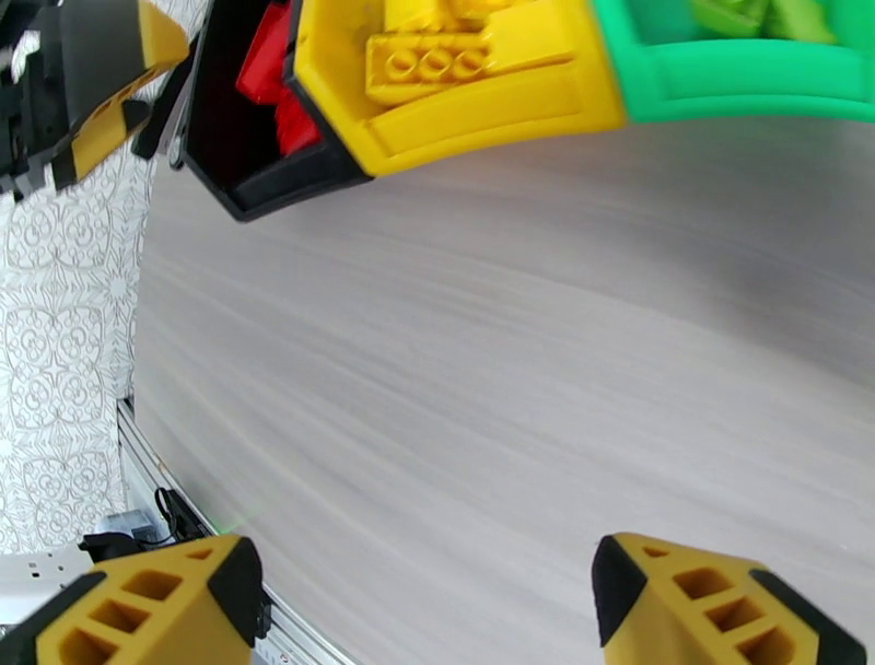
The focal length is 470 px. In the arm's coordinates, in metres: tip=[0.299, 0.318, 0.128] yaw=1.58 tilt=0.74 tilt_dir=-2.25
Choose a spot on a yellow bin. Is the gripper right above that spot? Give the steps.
Yellow bin: at (470, 109)
Spot straight below the gripper: (597, 444)
Error right in the picture ≈ -0.034 m
Error up in the picture ≈ 0.133 m
Picture right, in the arm's axes = (cos(yaw), sin(yaw)) = (cos(1.58), sin(1.58)) = (-0.009, 1.000)
Picture up, in the arm's axes = (-sin(yaw), cos(yaw)) = (-1.000, -0.009)
Move = error right × picture right + error up × picture up = -0.034 × (-0.009, 1.000) + 0.133 × (-1.000, -0.009) = (-0.133, -0.035) m
Goal = tip + move = (0.299, 0.318) + (-0.133, -0.035) = (0.166, 0.283) m
Distance to move = √((-0.133)² + (-0.035)²) = 0.138 m
Lined up (within 0.02 m)? 0.138 ≥ 0.02, so no
